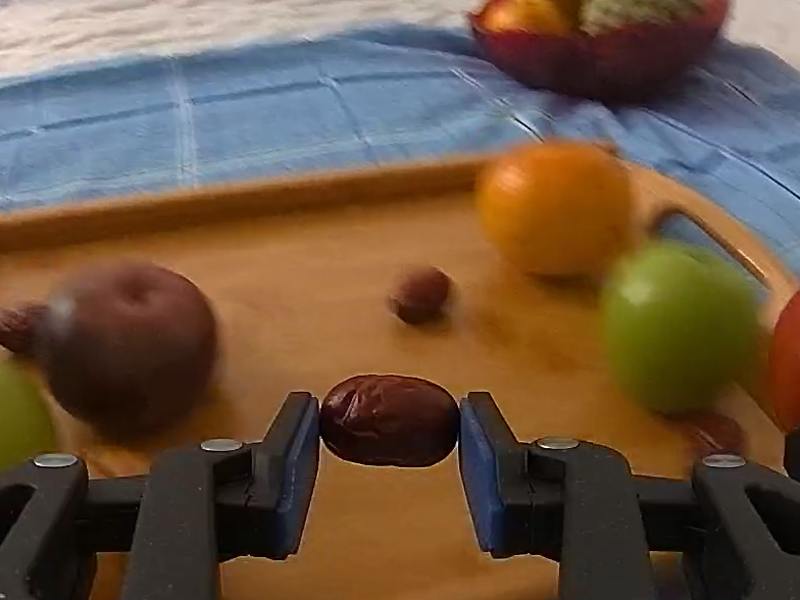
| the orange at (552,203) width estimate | 6.6 cm |
